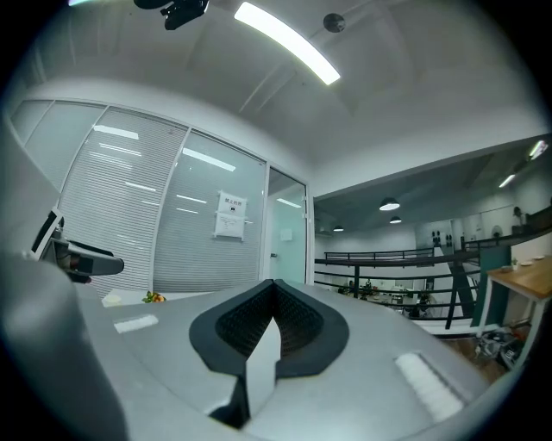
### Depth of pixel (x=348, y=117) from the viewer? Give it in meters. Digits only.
1.857

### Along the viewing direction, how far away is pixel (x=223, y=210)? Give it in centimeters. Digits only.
129.3

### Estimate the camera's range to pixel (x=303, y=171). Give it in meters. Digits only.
2.272

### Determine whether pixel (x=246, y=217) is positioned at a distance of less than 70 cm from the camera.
no

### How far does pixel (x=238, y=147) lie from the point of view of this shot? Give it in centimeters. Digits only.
148.0

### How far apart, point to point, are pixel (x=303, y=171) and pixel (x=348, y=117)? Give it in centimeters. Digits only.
136.6

